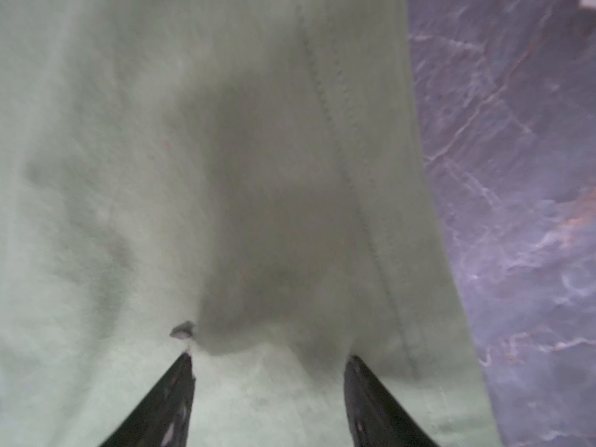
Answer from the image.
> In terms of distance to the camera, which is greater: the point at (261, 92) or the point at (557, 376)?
The point at (557, 376) is the farther one.
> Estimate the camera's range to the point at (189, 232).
The camera is 8.8 centimetres from the point at (189, 232).
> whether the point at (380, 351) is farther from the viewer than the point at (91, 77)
Yes.
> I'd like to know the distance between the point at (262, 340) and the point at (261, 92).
8.7 centimetres or so.
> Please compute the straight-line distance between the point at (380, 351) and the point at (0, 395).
Just about 16.0 centimetres.
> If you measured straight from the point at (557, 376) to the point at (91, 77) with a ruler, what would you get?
Estimated: 18.5 centimetres.
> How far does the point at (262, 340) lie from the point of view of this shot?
Close to 10.1 centimetres.
